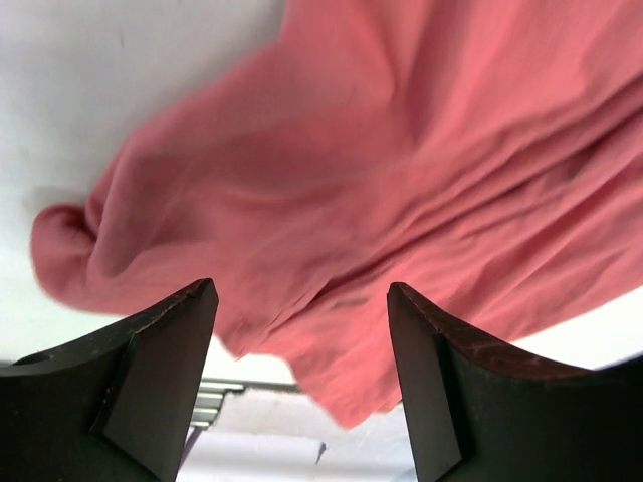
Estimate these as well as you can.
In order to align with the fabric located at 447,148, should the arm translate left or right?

Right.

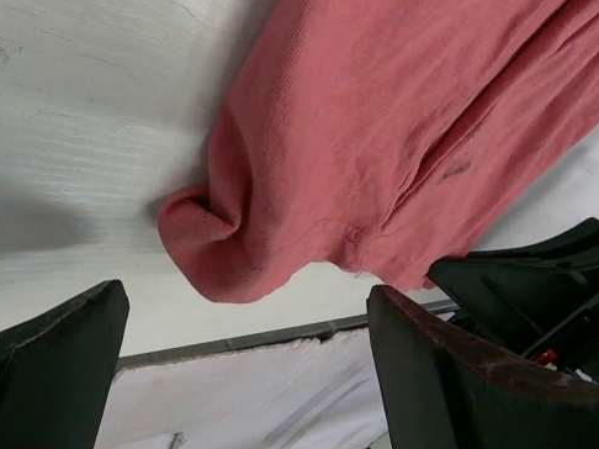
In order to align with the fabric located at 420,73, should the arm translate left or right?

Right.

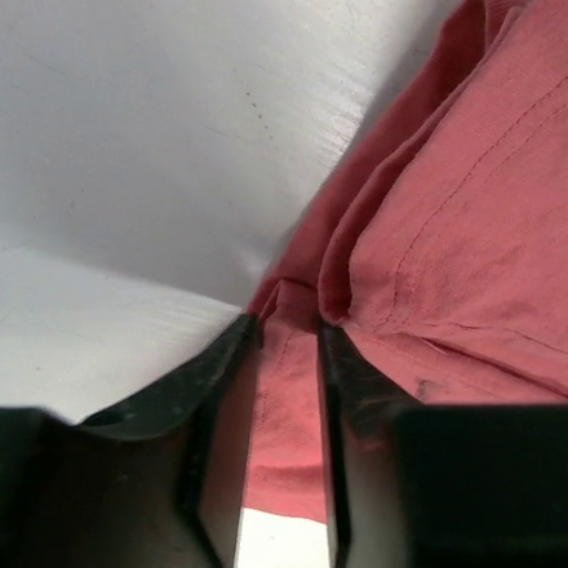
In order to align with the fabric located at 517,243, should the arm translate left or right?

Right.

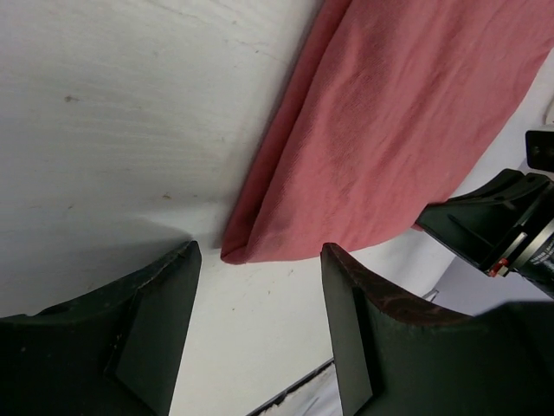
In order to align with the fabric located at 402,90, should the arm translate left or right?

Right.

